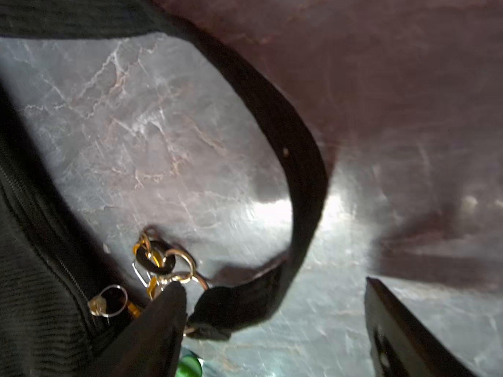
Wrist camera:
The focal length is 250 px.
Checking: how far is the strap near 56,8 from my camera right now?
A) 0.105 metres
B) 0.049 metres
A
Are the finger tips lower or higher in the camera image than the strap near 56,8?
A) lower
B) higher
A
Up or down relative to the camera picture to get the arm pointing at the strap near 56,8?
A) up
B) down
A
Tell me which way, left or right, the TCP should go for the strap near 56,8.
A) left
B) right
A
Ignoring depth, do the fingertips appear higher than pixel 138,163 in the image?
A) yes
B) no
B
